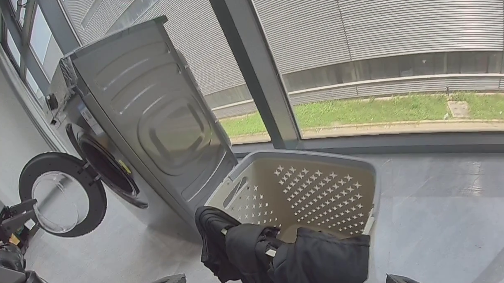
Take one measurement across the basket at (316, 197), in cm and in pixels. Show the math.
Actual size ≈ 40.0 cm
Edges: (216, 190), (373, 202)
Size in pixels = √((373 − 216)² + (202 − 190)²) = 157 px
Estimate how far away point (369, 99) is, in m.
0.862
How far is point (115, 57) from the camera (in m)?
0.478
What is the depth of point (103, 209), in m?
0.856
